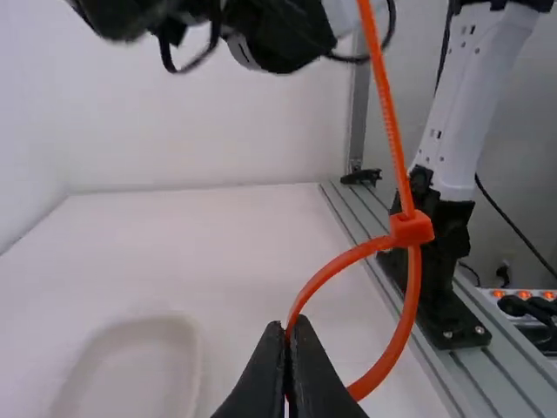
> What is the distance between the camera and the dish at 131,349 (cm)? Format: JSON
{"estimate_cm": 42.2}
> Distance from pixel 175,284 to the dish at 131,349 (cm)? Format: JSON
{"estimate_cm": 14.4}
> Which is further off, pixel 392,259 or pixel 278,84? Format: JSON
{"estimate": "pixel 278,84"}
